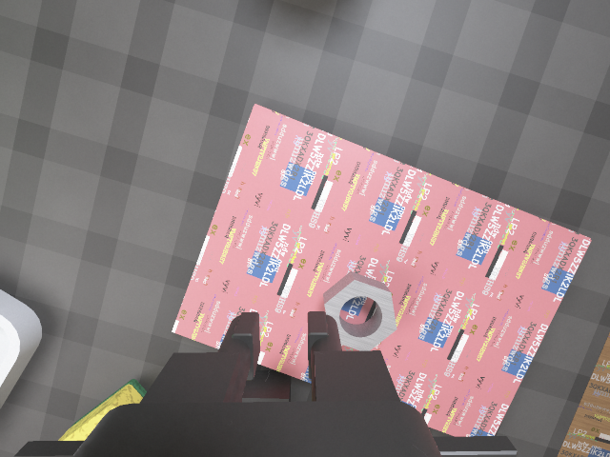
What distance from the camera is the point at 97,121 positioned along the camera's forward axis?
24.8 centimetres

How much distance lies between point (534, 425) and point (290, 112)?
264 mm

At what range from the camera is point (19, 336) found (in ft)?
0.808

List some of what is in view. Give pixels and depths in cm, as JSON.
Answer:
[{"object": "book", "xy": [396, 235], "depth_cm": 24.5}, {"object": "nut", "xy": [368, 328], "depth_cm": 24.1}]

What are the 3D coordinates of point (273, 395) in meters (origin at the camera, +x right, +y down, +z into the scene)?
(-0.019, 0.099, 0.239)

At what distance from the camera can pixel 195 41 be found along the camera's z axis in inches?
9.51

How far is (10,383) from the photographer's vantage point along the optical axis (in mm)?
261

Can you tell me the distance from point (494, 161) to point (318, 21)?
137mm

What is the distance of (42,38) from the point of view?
24.2 cm

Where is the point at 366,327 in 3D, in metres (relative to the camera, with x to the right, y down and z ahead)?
(0.037, 0.060, 0.243)

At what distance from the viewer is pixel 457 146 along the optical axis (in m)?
0.249

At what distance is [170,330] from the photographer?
0.873 feet

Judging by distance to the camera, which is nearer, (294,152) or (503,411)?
(294,152)

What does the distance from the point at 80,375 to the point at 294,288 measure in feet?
0.520

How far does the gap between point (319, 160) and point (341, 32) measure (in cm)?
7.8

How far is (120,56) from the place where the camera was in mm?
243
